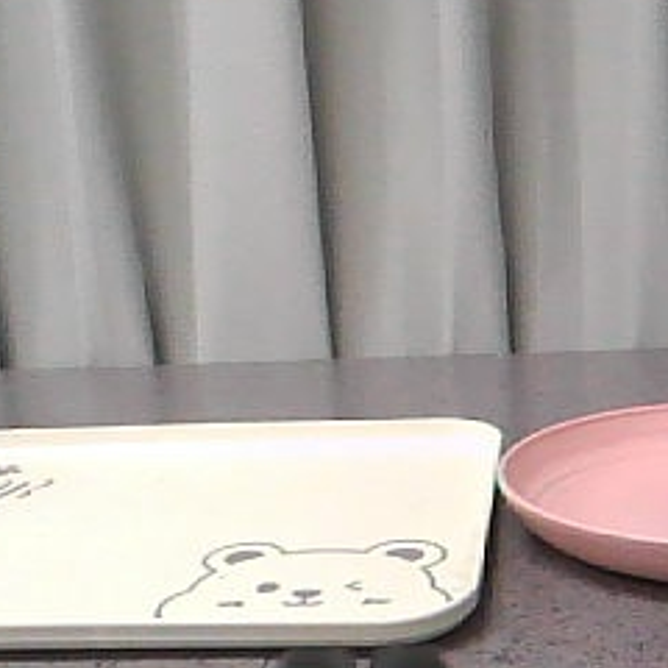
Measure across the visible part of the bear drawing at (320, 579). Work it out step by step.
Real size ≈ 9.9 cm
Edge pixels: (192, 582), (432, 577)
Size in pixels = √((432 − 192)² + (582 − 577)²) = 240 px
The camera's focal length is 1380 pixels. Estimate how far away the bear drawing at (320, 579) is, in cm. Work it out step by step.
Distance = focal length × real size / size in pixels = 1380 × 9.9 / 240 = 56.9 cm
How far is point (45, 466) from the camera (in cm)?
74.9
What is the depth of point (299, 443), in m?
0.749
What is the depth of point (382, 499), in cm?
65.4
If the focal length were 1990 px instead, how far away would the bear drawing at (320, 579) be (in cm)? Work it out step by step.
Distance = focal length × real size / size in pixels = 1990 × 9.9 / 240 = 82.1 cm
